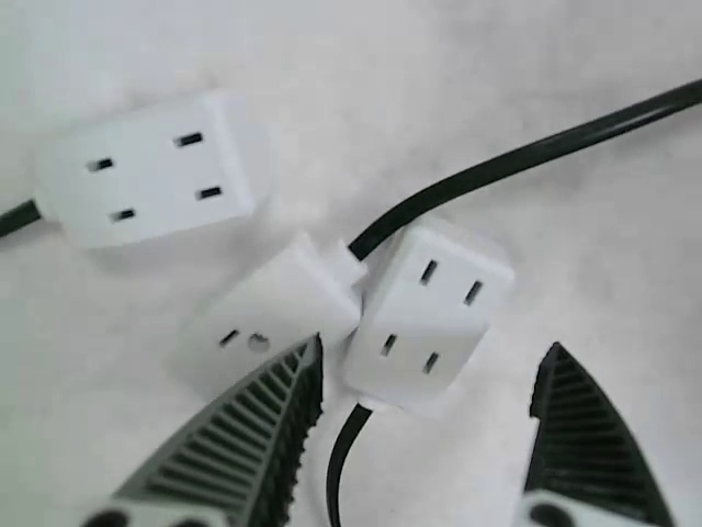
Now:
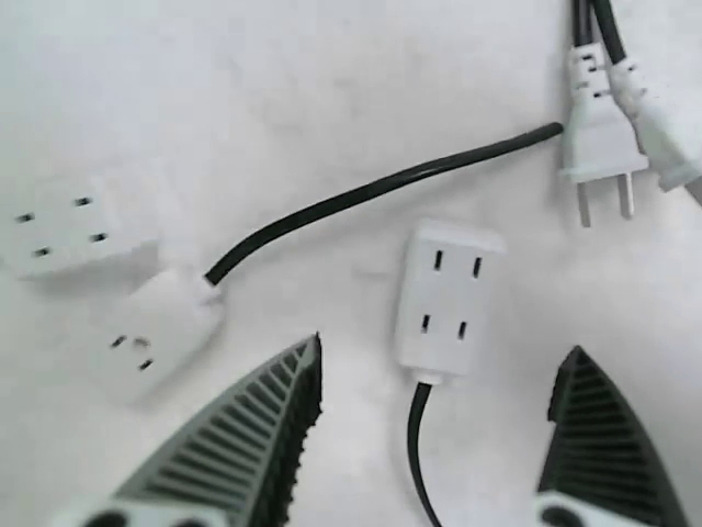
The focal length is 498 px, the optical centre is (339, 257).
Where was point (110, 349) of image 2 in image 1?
[218, 347]
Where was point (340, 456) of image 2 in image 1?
[486, 459]
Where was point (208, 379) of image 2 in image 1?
[341, 377]
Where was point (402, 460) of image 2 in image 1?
hidden
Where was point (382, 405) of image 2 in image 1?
hidden
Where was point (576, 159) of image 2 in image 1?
out of view
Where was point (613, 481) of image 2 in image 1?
on the gripper
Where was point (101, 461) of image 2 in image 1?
hidden
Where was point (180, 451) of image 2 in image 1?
on the gripper
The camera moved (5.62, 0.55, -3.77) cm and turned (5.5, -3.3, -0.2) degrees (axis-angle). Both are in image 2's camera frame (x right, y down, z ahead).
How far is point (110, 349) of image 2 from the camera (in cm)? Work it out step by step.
Match in image 1: (218, 347)
Lens distortion: small
Without the rotation = (218, 347) rotated by (-5.5, 3.3, 0.2) degrees = (245, 396)
Disparity in x = 245 − 110 = 135 px
Pixels from centre = 245 − 339 = -94 px
Depth = (focal length × move right − pixels from centre × move ahead) / disparity = (498 × 5.62 − (-94) × (-3.77)) / 135 = (2798.76 − 354.38) / 135 = 2444.38 / 135 = 18.1 cm
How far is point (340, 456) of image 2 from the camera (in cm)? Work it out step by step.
Match in image 1: (486, 459)
Lens distortion: small
Without the rotation = (486, 459) rotated by (-5.5, 3.3, 0.2) degrees = (525, 522)
Disparity in x = 525 − 340 = 185 px
Pixels from centre = 525 − 339 = 186 px
Depth = (focal length × move right − pixels from centre × move ahead) / disparity = (498 × 5.62 − 186 × (-3.77)) / 185 = (2798.76 − (-701.22)) / 185 = 3499.98 / 185 = 18.9 cm
